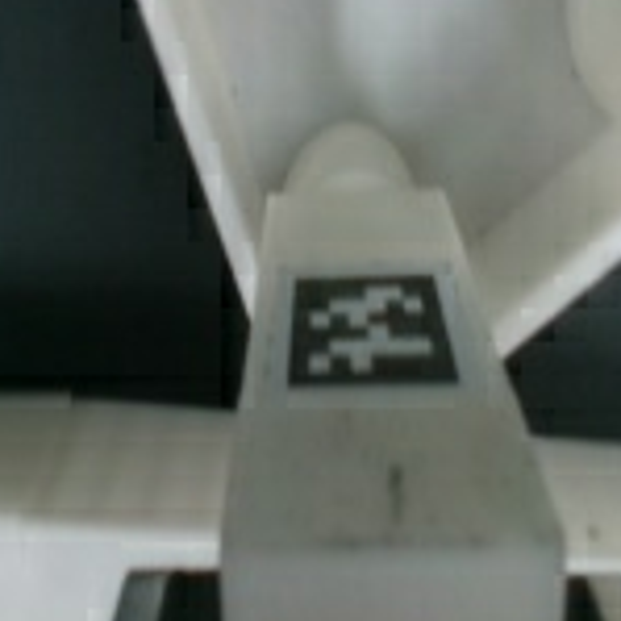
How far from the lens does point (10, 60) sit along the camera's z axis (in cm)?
14.0

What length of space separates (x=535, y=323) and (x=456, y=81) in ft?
0.11

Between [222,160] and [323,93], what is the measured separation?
2.6 cm

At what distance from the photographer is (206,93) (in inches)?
4.83

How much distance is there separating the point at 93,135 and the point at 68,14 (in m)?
0.01

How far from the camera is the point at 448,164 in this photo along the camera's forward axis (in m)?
0.14

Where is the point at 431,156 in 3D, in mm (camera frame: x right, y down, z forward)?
(26, -19, 140)

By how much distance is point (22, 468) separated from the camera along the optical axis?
13.8 cm

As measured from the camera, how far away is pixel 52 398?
0.508 feet

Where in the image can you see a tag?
[373,331]

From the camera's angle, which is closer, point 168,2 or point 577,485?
point 168,2

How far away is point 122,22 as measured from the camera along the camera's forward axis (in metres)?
0.14

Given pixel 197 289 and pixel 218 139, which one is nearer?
pixel 218 139

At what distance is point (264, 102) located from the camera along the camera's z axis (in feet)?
0.45

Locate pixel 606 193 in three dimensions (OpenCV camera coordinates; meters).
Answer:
(0.059, -0.013, 0.130)

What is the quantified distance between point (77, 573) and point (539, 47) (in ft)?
0.36

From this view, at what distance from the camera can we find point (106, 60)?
0.14 meters
